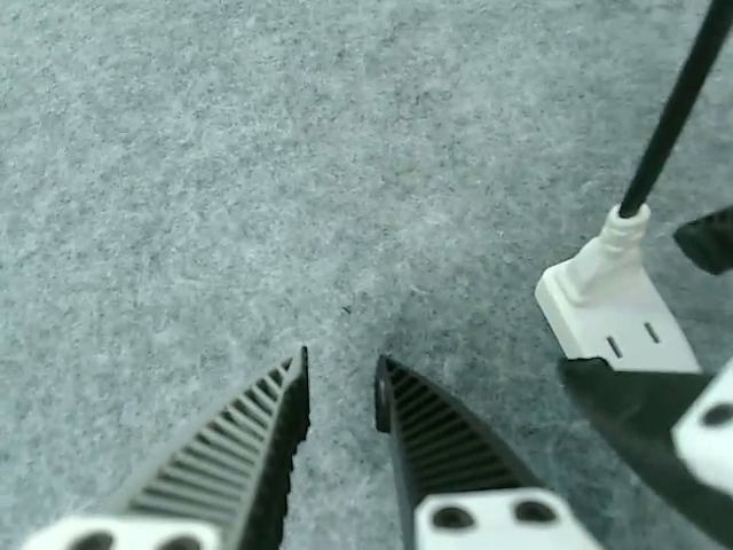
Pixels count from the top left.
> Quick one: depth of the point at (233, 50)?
22.5 cm
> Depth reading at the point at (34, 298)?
19.5 cm
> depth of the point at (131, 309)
18.7 cm
